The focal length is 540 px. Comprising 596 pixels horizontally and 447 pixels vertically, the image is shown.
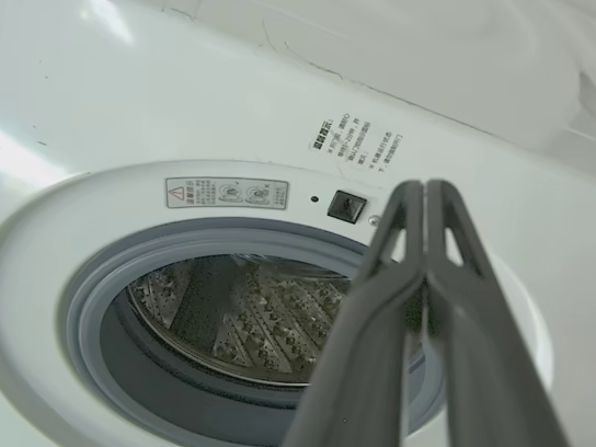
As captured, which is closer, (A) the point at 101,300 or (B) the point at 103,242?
(B) the point at 103,242

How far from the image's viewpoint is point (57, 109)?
0.339 metres

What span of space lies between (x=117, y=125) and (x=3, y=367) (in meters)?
0.319

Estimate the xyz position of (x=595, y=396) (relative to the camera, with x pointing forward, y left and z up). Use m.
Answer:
(0.458, -0.263, -0.157)

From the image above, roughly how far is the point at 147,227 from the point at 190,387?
0.285 meters

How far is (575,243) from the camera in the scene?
346mm

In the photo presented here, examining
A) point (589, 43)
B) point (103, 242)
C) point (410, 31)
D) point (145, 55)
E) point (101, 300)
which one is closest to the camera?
point (145, 55)

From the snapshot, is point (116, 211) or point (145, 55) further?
point (116, 211)

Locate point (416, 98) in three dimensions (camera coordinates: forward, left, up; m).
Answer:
(0.308, -0.068, 0.074)

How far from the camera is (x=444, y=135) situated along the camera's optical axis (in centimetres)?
30.6

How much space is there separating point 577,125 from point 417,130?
5.87 inches

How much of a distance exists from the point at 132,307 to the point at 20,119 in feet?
0.951

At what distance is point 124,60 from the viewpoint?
310 mm

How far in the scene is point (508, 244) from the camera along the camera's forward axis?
1.163 ft

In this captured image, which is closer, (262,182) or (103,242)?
(262,182)

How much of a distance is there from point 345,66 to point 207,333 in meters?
0.497

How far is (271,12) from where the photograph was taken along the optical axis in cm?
32.6

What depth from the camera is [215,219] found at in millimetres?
407

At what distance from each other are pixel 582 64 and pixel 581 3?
38.7cm

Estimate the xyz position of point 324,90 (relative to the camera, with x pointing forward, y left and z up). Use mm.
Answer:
(300, -14, 74)

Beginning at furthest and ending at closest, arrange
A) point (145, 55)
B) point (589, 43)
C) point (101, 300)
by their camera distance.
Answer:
point (589, 43) > point (101, 300) > point (145, 55)

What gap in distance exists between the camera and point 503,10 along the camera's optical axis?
545 mm

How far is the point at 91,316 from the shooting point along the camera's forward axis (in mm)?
493
